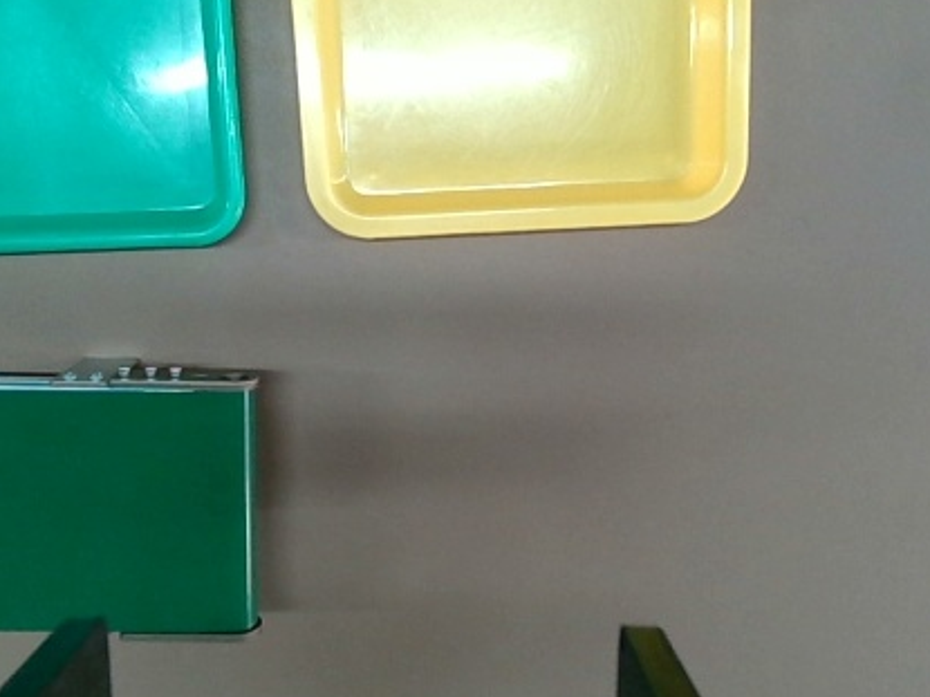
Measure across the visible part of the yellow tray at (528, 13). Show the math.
Real size ≈ 26.5 cm
Opposite edges: (294, 13), (749, 13)
Size in pixels = 749 - 294 = 455 px
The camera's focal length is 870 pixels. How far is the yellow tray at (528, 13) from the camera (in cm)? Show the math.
Depth = focal length × real size / size in pixels = 870 × 26.5 / 455 = 50.7 cm
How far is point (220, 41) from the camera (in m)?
0.51
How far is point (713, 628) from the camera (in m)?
0.60
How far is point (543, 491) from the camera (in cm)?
57.8
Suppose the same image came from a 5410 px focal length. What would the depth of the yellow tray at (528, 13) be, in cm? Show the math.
Depth = focal length × real size / size in pixels = 5410 × 26.5 / 455 = 315.1 cm
